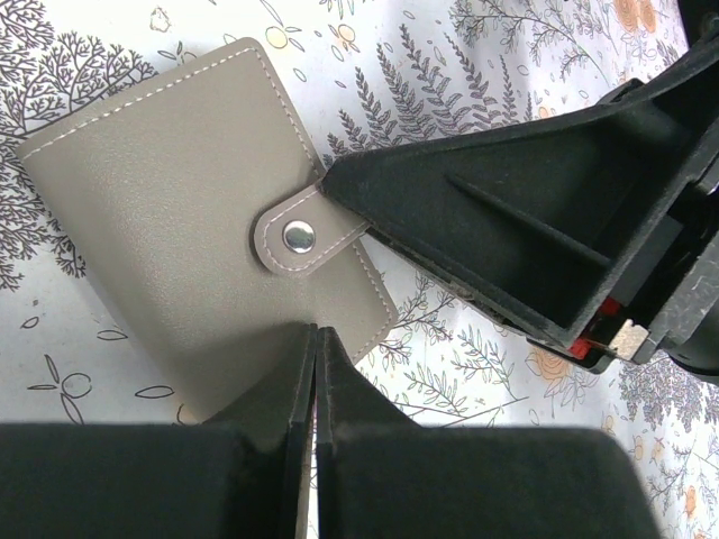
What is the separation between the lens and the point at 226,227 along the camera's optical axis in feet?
0.427

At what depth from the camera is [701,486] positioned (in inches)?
14.98

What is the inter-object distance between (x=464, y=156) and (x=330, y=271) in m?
0.052

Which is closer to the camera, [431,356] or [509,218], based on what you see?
[509,218]

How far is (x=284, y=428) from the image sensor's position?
73 millimetres

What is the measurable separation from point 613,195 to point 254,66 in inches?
4.23

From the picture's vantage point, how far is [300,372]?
0.336 ft

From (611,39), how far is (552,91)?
3.95 inches

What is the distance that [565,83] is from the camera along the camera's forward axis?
296 mm

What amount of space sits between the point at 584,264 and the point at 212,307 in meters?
0.101

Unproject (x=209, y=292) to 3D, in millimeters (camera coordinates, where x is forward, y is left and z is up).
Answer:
(128, 41, -6)

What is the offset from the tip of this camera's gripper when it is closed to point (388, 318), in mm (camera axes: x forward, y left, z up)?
(23, -23, 3)

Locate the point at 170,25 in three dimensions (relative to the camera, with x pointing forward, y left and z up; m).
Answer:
(0.142, 0.057, 0.074)

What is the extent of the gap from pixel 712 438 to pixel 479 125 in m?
0.345

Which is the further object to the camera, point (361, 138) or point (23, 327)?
point (361, 138)

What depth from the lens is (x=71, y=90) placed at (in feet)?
0.402

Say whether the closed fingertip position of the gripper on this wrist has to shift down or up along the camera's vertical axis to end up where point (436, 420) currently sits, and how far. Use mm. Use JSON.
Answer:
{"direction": "down", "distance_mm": 42}

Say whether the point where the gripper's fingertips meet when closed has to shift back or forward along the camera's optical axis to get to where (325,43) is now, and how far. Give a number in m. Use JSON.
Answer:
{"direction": "forward", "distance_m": 0.031}

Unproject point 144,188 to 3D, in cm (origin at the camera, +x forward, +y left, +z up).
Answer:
(11.6, 5.3, 2.0)

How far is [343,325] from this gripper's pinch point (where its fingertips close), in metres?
0.012

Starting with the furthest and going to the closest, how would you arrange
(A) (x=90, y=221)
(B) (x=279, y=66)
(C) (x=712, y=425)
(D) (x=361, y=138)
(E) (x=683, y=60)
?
(C) (x=712, y=425)
(D) (x=361, y=138)
(B) (x=279, y=66)
(E) (x=683, y=60)
(A) (x=90, y=221)

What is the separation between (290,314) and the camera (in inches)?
5.67

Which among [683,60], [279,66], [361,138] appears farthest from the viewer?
[361,138]

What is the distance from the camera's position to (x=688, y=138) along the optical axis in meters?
0.131

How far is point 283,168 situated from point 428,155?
1.65 inches

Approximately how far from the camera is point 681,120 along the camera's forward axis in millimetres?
135

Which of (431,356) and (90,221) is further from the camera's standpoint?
(431,356)
